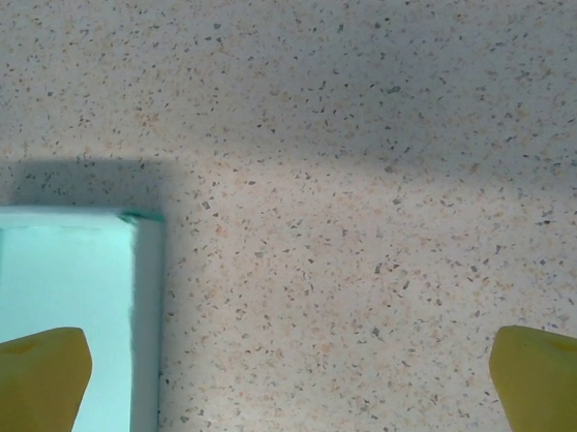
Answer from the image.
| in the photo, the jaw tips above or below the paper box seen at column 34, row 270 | below |
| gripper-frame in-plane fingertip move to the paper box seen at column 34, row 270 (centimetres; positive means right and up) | [-14.5, -6.8] |
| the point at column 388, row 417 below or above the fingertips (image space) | below |
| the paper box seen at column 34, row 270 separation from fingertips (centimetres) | 20.0 |
